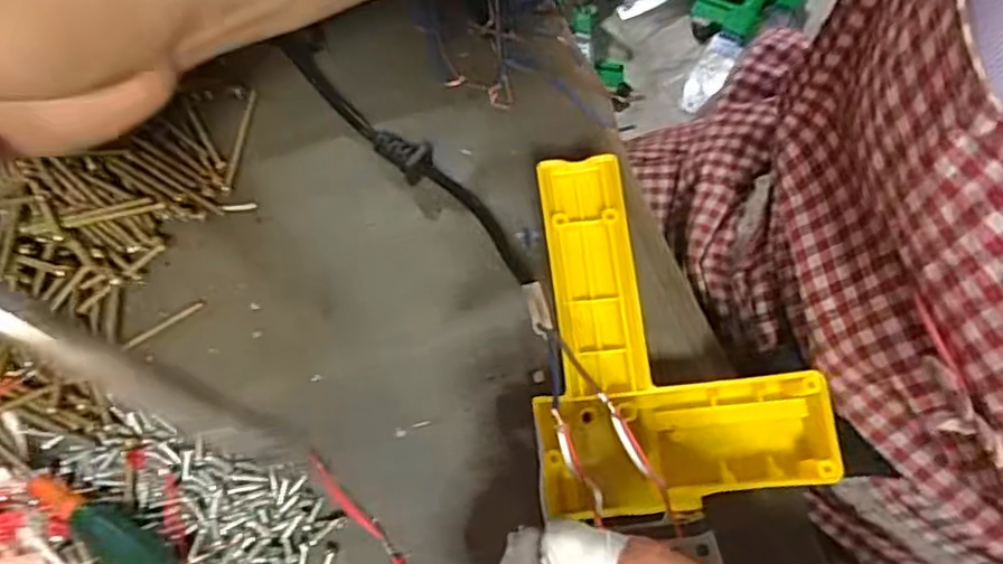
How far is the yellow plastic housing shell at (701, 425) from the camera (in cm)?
28.2
